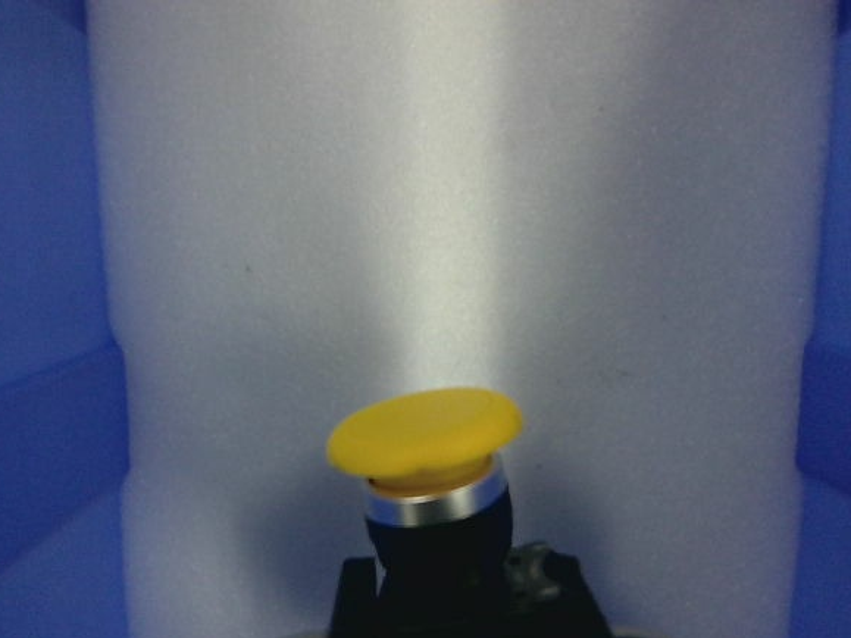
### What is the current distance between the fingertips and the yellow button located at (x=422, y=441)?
From the fingertips, the distance to the yellow button located at (x=422, y=441) comes to 4.5 centimetres.

